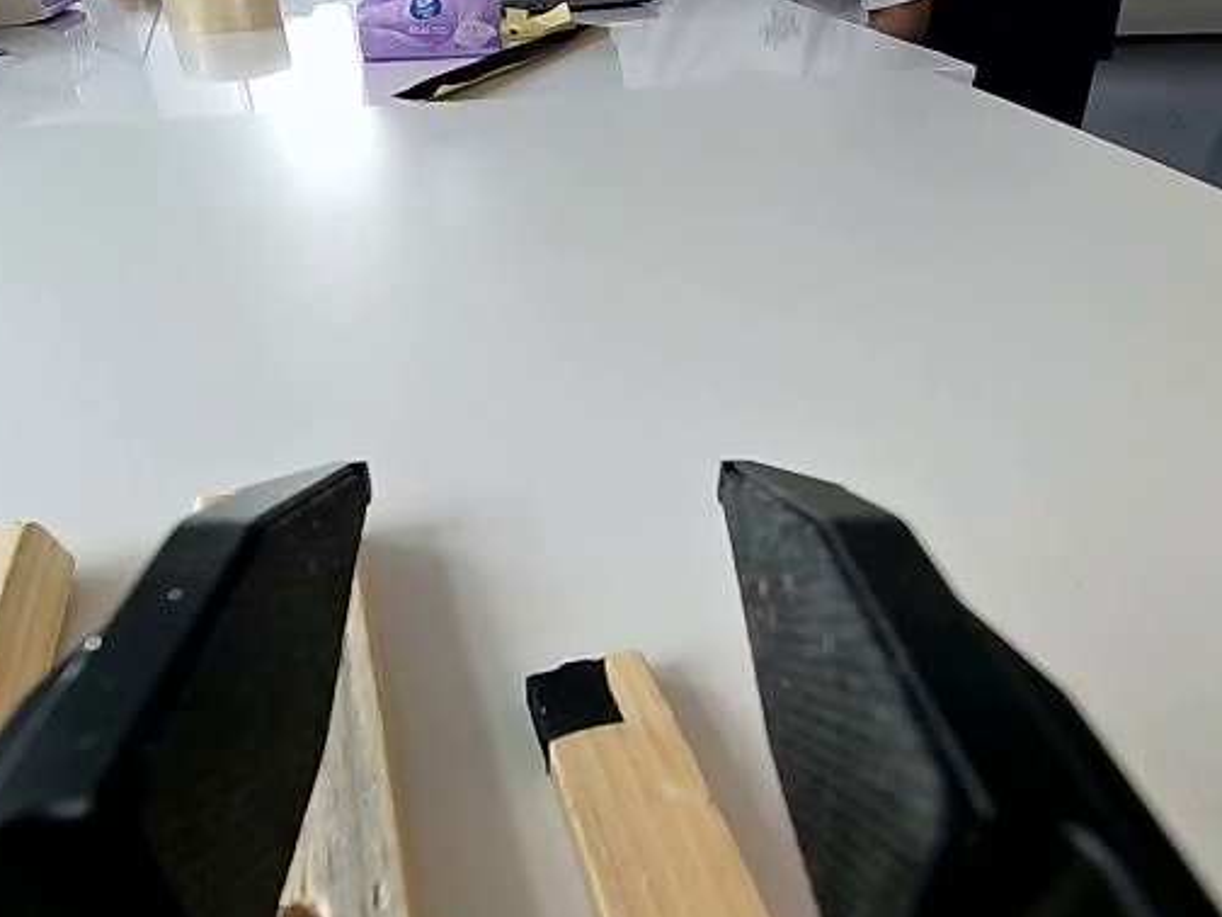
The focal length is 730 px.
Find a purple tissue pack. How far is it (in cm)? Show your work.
Position in the image: (430, 6)
Endpoints: (356, 6), (497, 0)
Size in the image = sqrt((497 - 356)^2 + (6 - 0)^2) = 141 px
Actual size: about 10.8 cm
Distance from the camera = focal length * actual size / size in the image = 730 * 10.8 / 141 = 55.9 cm
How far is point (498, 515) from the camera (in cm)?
18.5
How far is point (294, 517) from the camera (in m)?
0.080
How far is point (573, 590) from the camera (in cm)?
16.5
